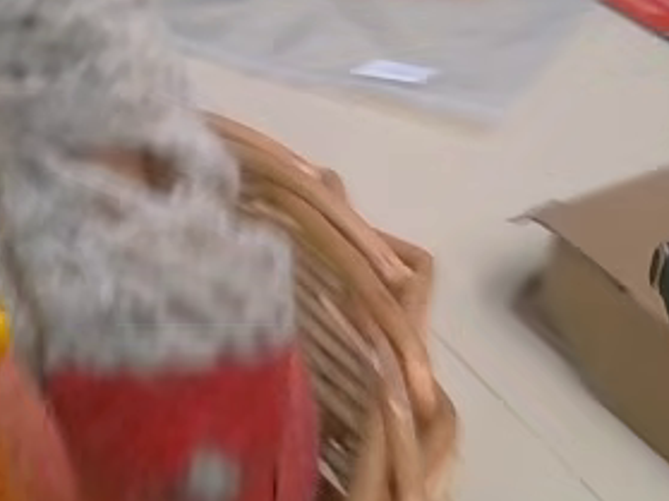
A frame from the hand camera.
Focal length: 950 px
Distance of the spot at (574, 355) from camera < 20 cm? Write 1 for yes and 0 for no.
0
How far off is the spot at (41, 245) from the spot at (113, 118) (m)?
Approximately 0.012 m
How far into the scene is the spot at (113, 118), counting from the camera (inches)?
Approximately 2.8 in
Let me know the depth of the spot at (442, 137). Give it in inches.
Approximately 17.8 in
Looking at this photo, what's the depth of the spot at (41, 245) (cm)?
Approximately 7.5 cm
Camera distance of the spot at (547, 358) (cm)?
Approximately 33.0 cm
